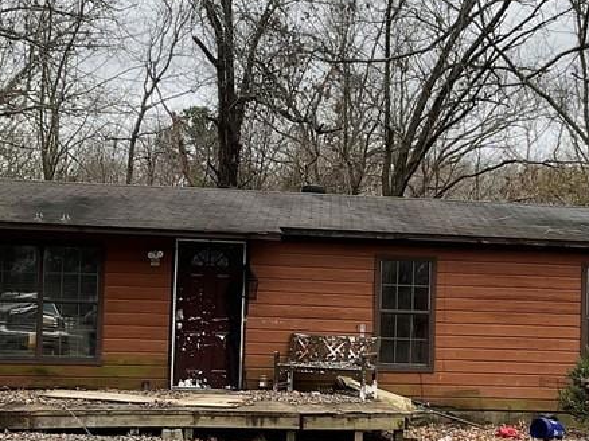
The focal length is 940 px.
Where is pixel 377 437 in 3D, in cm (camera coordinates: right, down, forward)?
(94, 248, 1058)

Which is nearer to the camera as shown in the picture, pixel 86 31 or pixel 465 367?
pixel 465 367

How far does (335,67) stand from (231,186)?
12.6 ft

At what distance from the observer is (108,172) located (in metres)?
29.9

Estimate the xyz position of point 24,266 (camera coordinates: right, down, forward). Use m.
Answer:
(-3.28, 0.57, 11.46)

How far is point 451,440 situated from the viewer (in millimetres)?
10833

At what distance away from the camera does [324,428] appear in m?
9.96

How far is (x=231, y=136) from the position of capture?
76.7ft

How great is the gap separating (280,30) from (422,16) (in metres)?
3.38

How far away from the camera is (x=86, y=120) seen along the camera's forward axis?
82.0ft

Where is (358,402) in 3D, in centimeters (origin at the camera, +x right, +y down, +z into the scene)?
(73, 208, 1058)

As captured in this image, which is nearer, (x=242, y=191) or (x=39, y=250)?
(x=39, y=250)

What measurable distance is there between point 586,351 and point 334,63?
37.0 ft

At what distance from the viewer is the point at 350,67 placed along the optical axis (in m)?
23.6

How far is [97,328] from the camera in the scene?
11587 millimetres

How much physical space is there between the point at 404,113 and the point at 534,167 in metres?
4.53

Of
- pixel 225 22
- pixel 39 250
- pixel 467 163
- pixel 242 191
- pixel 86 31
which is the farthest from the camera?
pixel 467 163

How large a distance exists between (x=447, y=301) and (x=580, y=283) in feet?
5.93

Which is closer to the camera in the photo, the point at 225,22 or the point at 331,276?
the point at 331,276

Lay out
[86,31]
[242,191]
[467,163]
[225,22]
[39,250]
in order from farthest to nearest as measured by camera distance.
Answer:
1. [467,163]
2. [225,22]
3. [86,31]
4. [242,191]
5. [39,250]

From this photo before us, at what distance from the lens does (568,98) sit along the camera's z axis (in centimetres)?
2402

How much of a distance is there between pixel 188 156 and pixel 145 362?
15.7m

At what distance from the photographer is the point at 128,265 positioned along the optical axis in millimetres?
11699
